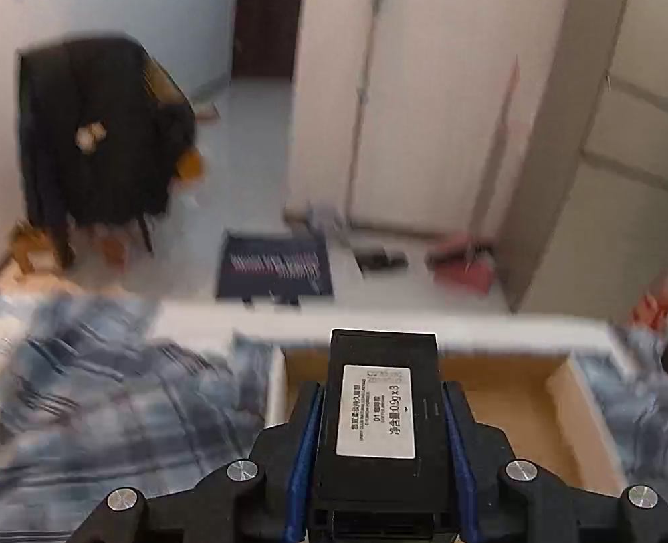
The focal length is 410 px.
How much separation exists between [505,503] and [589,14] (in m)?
1.42

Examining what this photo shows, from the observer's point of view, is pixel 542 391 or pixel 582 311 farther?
pixel 582 311

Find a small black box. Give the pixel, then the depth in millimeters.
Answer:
(382, 437), 93 millimeters

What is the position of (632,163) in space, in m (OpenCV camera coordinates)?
(0.877, -0.336, 0.958)

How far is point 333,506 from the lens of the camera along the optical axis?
0.251 feet

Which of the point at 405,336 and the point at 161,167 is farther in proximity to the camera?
the point at 161,167

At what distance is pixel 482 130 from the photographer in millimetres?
1438

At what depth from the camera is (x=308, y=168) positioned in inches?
64.76

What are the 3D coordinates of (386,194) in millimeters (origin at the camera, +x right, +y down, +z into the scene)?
(211, -316, 1667)

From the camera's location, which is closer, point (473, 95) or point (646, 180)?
point (646, 180)

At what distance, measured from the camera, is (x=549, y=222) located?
46.82 inches

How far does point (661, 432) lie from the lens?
0.25 m

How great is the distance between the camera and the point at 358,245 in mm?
1719

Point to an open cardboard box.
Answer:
(576,424)

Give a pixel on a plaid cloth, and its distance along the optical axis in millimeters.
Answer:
(114,437), 235 millimeters

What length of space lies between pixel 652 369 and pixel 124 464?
0.48 m

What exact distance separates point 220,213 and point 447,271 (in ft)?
3.42

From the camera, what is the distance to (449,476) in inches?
3.22

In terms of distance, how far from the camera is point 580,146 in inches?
39.84

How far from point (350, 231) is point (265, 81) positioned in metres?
2.84
